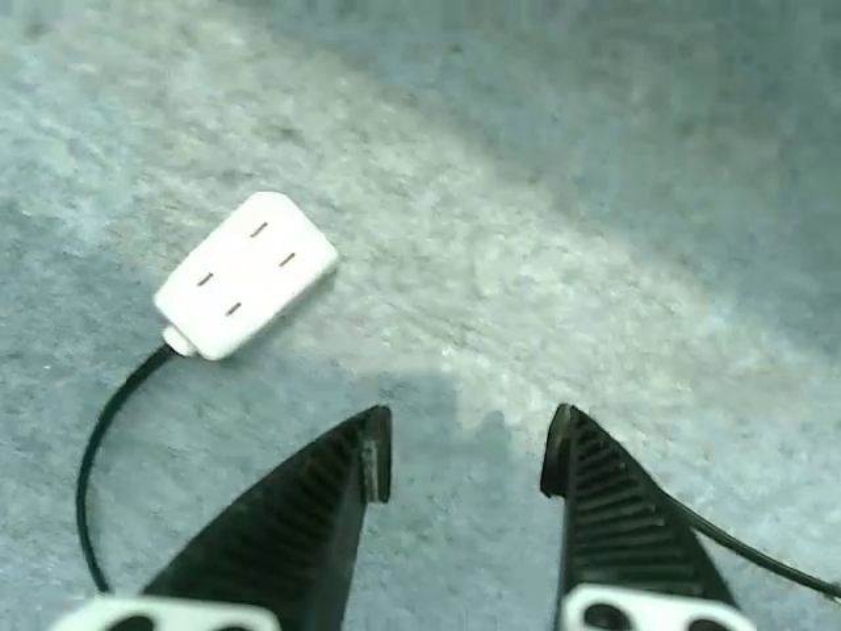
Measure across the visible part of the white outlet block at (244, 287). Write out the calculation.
Physical span ≈ 3.0 cm
Edge pixels: (203, 239), (273, 320)
Span in the image = √((273 − 203)² + (320 − 239)²) = 107 px
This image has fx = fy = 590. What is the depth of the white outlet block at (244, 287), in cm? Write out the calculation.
Distance = focal length × physical span ÷ span in the image = 590 × 3.0 ÷ 107 = 16.5 cm
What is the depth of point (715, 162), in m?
0.20
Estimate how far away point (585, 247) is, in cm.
20.2
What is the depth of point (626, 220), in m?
0.20
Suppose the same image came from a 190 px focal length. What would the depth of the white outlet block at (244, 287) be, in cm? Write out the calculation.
Distance = focal length × physical span ÷ span in the image = 190 × 3.0 ÷ 107 = 5.3 cm
